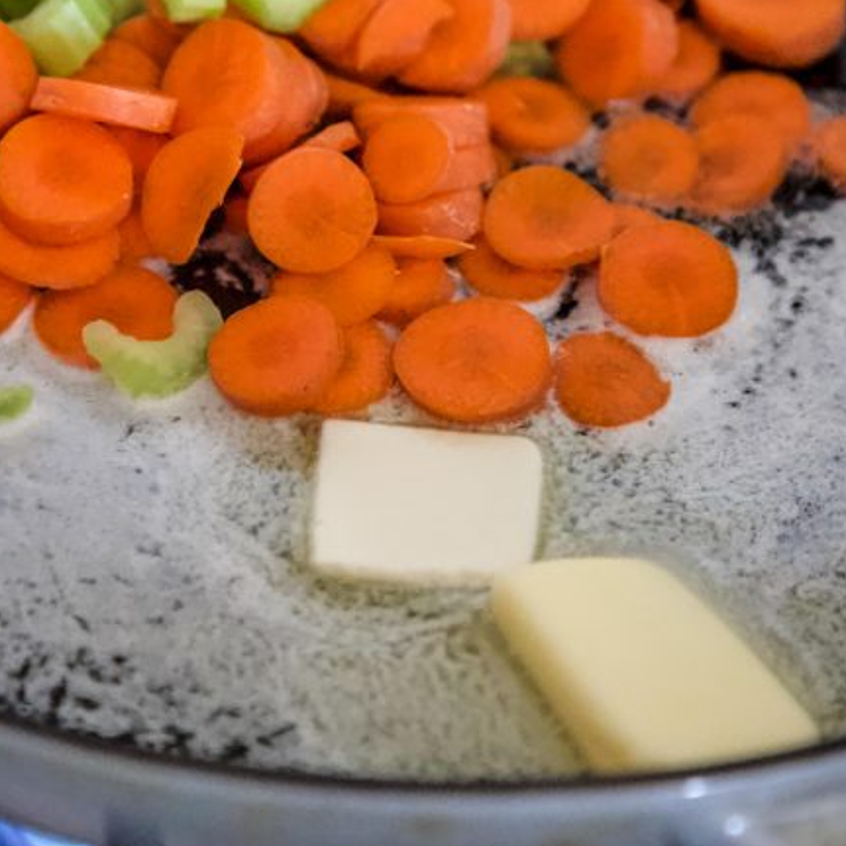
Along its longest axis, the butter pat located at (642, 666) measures 43 mm.
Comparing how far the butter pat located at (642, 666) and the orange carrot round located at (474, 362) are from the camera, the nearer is the butter pat.
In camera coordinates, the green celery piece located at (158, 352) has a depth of 359 mm.
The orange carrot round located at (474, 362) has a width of 22 mm.
